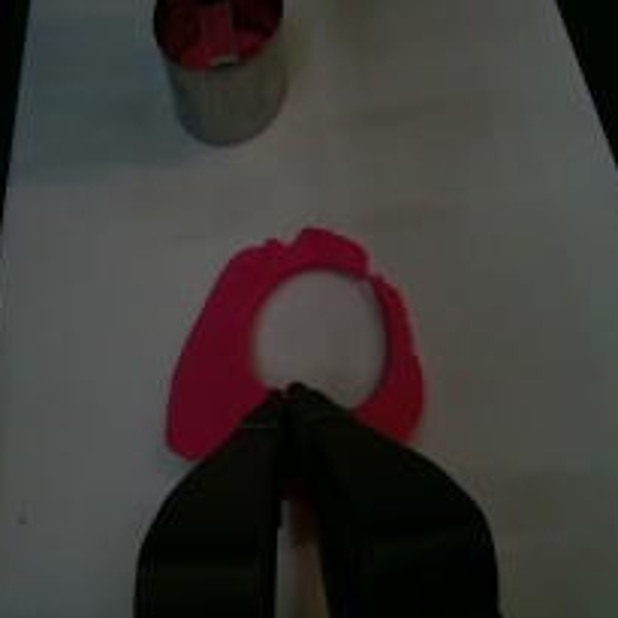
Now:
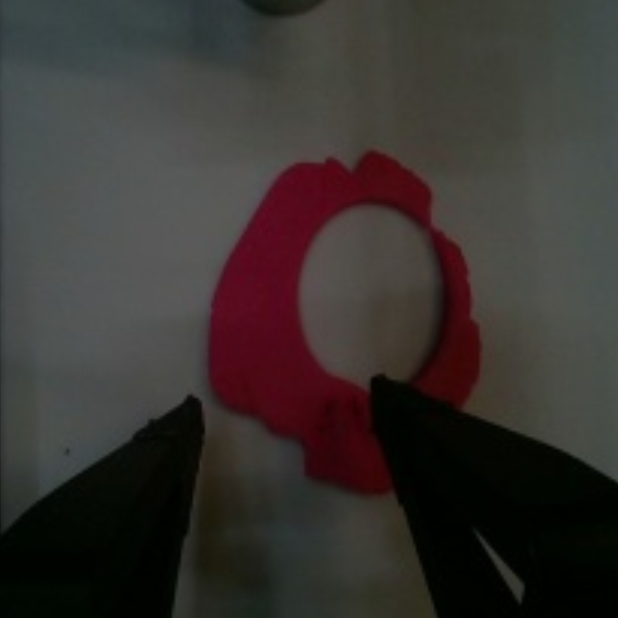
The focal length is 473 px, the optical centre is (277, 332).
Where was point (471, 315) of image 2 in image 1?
[412, 349]
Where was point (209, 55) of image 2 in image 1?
[170, 181]
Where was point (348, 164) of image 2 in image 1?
[286, 241]
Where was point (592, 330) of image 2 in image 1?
[544, 349]
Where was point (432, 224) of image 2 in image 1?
[369, 276]
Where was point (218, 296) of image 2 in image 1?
[173, 364]
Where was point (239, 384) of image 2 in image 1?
[191, 437]
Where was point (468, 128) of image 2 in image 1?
[396, 196]
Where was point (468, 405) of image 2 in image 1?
[421, 436]
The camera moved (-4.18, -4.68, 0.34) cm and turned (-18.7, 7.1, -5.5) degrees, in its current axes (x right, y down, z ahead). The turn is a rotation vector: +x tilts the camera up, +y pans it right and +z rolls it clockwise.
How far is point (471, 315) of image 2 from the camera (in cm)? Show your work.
In image 1: (412, 349)
Lens distortion: small
Without the rotation = (412, 349) rotated by (18.7, -7.1, 5.5) degrees = (359, 203)
Parallax in x = 359 - 471 = -112 px
Pixels from centre = 359 - 277 = 82 px
Depth = (focal length * move right - pixels from centre * move ahead) / parallax = (473 * (-4.18) - 82 * 0.34) / (-112) = (-1977.14 - 27.88) / (-112) = -2005.02 / (-112) = 17.9 cm
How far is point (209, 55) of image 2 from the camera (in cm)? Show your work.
In image 1: (170, 181)
Lens distortion: small, but non-square pixels can throw off triangulation
Depth by eye ~ 18.6 cm
